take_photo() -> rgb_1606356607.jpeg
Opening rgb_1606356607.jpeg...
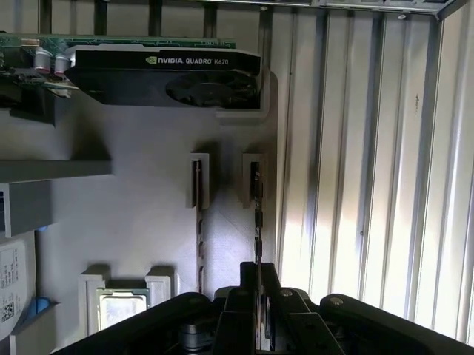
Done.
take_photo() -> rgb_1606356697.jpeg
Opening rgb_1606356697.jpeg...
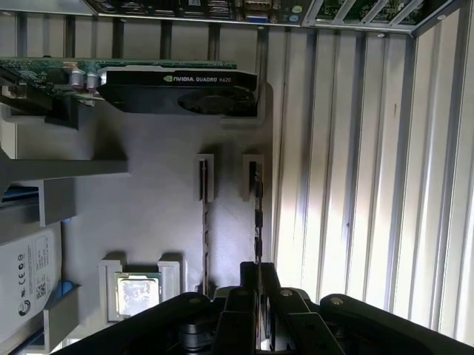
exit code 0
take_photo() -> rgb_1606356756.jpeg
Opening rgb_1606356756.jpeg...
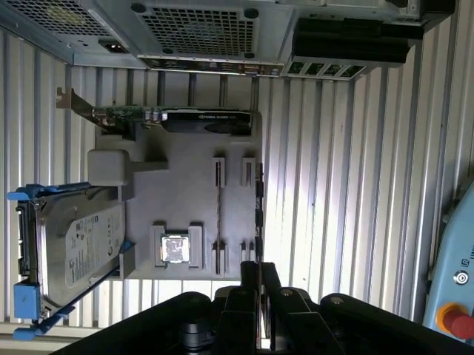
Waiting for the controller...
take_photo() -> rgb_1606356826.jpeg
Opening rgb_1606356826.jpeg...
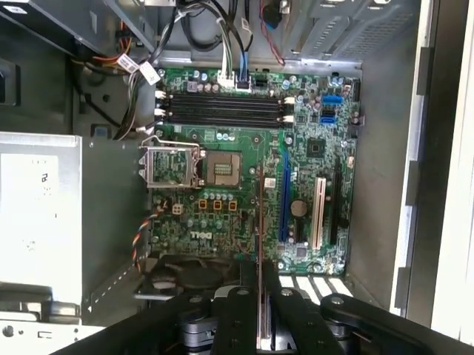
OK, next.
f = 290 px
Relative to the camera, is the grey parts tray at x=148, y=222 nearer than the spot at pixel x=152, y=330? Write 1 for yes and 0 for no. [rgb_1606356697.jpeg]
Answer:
0
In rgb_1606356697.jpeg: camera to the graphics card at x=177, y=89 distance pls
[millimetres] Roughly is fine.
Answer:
161 millimeters
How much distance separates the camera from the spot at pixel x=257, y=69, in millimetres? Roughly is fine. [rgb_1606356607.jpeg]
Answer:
135 millimeters
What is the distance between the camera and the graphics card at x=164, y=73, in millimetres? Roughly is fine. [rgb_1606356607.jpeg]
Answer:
132 millimeters
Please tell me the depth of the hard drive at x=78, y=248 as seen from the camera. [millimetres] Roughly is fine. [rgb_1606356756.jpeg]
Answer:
270 millimeters
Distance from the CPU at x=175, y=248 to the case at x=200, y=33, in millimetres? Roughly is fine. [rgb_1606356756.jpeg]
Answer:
242 millimeters
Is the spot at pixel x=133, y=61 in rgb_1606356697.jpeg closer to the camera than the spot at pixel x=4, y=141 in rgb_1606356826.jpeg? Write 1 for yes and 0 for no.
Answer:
1
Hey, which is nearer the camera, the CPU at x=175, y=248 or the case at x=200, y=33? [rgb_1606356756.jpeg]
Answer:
The case
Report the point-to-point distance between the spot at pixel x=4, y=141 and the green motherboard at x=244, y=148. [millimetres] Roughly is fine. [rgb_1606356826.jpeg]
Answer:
231 millimeters
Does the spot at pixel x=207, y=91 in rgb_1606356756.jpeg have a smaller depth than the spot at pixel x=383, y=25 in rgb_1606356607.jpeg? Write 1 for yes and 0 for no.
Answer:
0
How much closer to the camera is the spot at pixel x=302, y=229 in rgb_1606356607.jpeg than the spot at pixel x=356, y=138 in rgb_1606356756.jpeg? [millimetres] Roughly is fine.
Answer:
152 millimeters
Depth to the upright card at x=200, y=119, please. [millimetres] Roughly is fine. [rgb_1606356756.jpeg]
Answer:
288 millimeters
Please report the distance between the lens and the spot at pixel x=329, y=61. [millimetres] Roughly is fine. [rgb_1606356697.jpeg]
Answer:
231 millimeters
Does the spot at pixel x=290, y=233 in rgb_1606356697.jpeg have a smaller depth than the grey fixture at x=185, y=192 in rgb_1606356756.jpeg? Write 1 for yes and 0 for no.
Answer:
1
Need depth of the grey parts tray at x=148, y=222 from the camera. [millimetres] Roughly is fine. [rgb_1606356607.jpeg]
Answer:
208 millimeters
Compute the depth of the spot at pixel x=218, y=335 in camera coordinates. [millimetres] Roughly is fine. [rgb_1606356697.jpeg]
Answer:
83 millimeters
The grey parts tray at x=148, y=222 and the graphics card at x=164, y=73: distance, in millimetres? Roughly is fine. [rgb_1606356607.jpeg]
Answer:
114 millimeters
